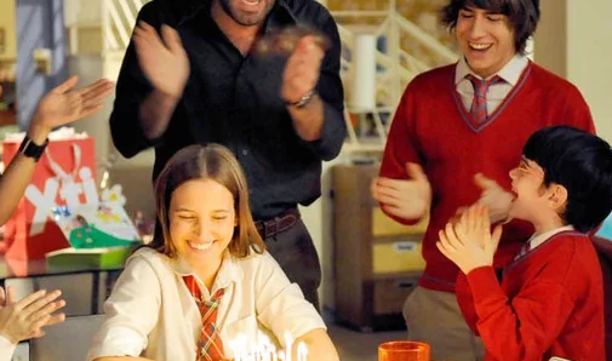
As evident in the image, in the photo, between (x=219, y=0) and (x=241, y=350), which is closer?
(x=241, y=350)

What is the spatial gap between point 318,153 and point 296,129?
3.0 inches

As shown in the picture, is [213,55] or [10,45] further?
[10,45]

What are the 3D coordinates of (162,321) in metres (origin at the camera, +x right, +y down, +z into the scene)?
(-0.27, 0.27, 2.61)

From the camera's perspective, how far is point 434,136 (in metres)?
2.92

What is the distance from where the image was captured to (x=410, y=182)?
2900 mm

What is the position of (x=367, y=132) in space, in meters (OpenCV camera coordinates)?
(0.39, -0.30, 8.54)

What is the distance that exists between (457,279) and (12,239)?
2.41m

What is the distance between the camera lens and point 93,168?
16.2 feet

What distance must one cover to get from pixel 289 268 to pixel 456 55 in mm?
7028

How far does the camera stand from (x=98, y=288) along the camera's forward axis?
15.9 ft

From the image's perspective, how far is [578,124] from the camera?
2.86 metres

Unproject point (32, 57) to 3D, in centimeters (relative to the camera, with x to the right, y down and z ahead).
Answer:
(-219, -98, 1084)

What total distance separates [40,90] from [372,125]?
3.48 metres

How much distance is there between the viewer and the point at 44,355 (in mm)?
3371

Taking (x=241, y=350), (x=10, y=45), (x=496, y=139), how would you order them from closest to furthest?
(x=241, y=350)
(x=496, y=139)
(x=10, y=45)

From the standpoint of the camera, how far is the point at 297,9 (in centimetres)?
299

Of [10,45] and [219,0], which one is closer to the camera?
[219,0]

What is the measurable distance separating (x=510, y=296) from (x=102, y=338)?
0.80 meters

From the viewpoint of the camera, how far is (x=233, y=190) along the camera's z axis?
103 inches

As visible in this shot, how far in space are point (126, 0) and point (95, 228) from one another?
17.1ft

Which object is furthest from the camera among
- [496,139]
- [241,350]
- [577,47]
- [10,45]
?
[10,45]

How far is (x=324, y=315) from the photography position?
7394mm
